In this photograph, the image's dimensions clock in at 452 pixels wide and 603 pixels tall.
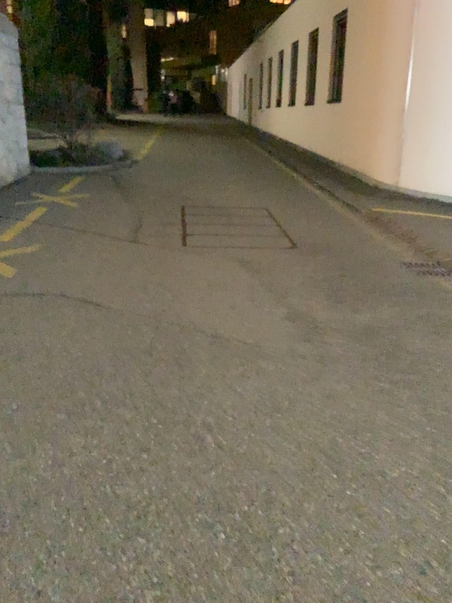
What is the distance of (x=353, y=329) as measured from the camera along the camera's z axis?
145 inches

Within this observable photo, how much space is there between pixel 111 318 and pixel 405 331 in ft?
6.33

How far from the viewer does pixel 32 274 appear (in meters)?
4.39

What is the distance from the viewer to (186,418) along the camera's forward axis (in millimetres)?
2600

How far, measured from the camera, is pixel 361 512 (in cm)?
205

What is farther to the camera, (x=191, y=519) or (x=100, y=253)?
(x=100, y=253)

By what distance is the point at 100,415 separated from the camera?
2583 millimetres

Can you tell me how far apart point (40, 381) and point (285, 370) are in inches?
50.7

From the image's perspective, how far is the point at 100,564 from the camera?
1771 millimetres

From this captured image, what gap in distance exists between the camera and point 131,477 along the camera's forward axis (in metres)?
2.18

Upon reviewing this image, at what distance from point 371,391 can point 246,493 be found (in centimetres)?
106

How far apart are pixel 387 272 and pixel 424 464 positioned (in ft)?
9.36

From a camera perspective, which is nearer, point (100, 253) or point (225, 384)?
point (225, 384)

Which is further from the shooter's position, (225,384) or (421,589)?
(225,384)

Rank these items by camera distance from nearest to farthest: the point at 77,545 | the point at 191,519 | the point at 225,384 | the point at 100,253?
the point at 77,545
the point at 191,519
the point at 225,384
the point at 100,253

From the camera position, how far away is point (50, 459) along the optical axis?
2.27 metres

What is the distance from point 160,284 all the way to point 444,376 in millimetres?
2188

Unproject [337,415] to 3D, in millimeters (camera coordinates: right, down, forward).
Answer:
(535, 545, 2670)

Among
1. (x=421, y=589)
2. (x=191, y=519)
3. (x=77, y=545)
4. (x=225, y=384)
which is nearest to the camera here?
(x=421, y=589)

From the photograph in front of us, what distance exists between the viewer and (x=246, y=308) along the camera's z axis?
13.0ft

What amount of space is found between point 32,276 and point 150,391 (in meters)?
2.00

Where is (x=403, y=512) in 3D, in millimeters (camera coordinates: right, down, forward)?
(655, 778, 2059)

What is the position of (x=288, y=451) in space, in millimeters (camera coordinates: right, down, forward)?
(266, 641, 2380)
